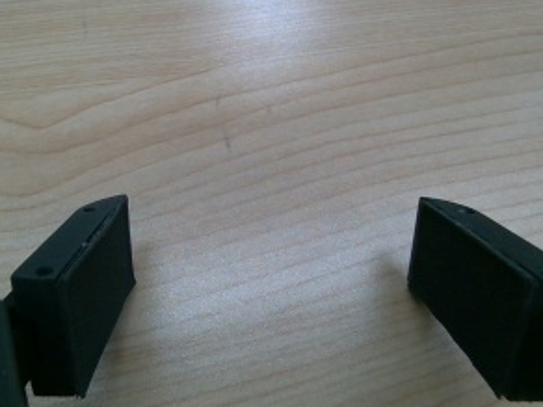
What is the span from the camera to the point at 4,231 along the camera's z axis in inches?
4.19

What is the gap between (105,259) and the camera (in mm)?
75

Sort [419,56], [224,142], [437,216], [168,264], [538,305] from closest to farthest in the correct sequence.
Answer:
[538,305]
[437,216]
[168,264]
[224,142]
[419,56]

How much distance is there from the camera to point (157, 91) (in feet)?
0.44

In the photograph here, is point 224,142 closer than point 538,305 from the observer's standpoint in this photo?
No

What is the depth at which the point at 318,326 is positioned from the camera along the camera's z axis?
103 mm

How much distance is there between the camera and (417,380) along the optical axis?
0.323ft

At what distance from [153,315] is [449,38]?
5.67 inches

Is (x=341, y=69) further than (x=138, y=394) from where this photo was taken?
Yes

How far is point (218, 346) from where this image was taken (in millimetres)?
98

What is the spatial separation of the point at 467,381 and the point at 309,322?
0.04m

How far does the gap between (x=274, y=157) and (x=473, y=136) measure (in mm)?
65

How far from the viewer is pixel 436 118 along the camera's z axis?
5.42 inches

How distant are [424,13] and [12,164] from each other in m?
0.16

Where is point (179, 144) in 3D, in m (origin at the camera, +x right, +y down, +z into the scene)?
(-0.029, -0.019, 0.125)

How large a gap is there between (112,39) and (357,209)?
108mm

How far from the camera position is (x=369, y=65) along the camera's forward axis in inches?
5.79

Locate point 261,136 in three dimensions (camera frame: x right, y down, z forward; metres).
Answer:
(-0.004, -0.021, 0.129)

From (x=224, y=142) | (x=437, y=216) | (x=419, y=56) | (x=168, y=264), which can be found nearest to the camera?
(x=437, y=216)

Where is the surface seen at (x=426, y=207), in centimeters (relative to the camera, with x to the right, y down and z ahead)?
(3.3, 0.1, 9.0)

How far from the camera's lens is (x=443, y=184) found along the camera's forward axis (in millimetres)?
126

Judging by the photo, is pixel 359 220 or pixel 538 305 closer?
pixel 538 305

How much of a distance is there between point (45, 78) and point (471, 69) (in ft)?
0.49
